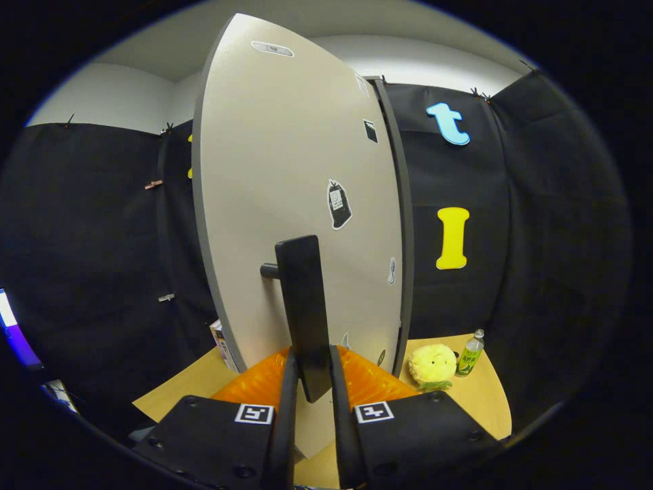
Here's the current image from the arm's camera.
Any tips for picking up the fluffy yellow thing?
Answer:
Grip gently, it looks soft.
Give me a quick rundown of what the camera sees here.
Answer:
A gripper with orange fingers is in front of a large pale door-like panel with a dark handle and several stickers. Black cloth hangs around it, with a blue letter t and a yellow letter I on the right. A wooden surface below holds a fluffy yellow item and a bottle with a green label.
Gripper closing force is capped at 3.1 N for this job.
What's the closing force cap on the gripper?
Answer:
The cap is 3.1 N.
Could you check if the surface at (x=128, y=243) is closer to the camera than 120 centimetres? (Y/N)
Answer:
Y
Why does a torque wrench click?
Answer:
It clicks to signal that the set torque has been reached.
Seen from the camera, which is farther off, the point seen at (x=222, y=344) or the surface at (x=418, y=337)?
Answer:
the surface at (x=418, y=337)
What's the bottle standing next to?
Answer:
It's next to a fluffy yellow object on the wooden surface.
